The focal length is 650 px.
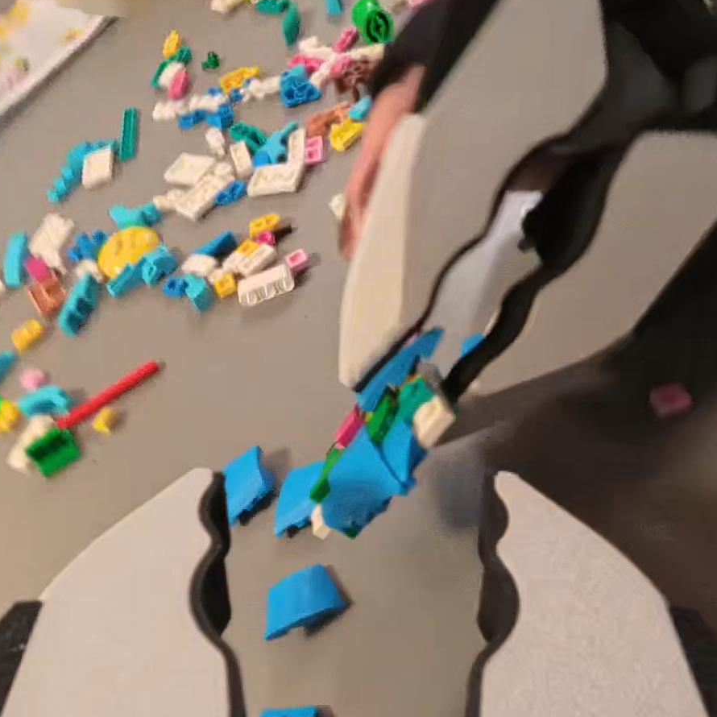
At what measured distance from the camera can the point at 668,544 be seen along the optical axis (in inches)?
6.48

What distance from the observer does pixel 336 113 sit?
0.349 m

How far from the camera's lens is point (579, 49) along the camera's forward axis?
15.2cm

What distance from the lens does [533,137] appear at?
151mm

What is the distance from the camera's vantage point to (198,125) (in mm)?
395

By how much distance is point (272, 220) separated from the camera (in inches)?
12.02

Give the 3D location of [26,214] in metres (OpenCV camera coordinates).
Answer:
(-0.183, -0.071, 0.388)

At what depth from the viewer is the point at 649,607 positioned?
86mm

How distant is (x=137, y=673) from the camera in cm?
7.2

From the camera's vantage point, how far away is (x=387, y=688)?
0.516 feet
